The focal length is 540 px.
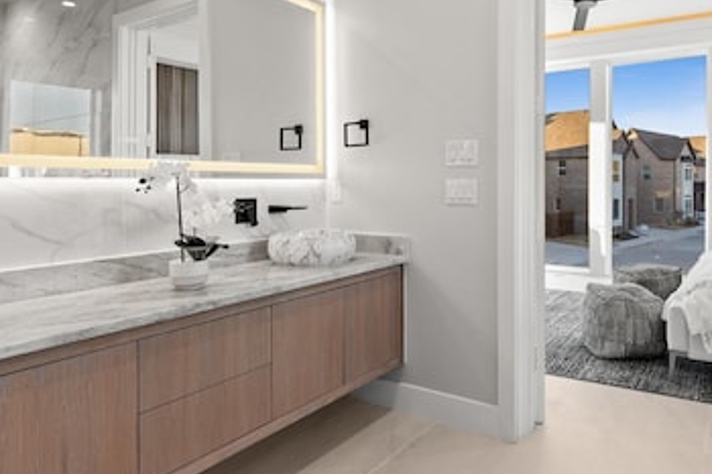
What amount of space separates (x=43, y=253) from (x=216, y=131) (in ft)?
2.68

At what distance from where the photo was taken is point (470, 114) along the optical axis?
2.38 meters

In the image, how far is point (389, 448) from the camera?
2435 mm

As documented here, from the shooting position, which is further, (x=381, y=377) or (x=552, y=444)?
(x=381, y=377)

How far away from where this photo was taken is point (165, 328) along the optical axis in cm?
179

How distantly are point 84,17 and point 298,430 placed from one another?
192 cm

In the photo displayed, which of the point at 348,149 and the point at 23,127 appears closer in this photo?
the point at 23,127

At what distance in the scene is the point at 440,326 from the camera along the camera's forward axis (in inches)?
103

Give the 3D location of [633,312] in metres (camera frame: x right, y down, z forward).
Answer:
(1.73, 0.47, 3.09)

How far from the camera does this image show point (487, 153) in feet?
7.68

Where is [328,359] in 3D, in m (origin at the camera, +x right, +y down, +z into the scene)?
(-0.08, 0.50, 2.36)

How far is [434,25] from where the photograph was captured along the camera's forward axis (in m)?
2.45

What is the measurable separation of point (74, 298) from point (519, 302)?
166cm

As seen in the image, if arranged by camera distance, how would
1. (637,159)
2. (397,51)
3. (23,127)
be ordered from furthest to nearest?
(637,159), (397,51), (23,127)

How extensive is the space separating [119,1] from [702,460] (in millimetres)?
2926

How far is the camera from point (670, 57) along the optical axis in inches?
199

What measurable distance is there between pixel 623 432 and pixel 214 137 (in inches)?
89.9

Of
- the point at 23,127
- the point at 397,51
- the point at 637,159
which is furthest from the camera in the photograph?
the point at 637,159

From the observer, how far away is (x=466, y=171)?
7.95 feet

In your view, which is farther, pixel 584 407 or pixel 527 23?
pixel 584 407

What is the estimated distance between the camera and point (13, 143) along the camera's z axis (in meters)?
1.97

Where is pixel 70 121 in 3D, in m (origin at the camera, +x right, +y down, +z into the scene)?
(-0.96, -0.42, 2.09)

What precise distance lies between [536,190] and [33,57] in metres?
1.95
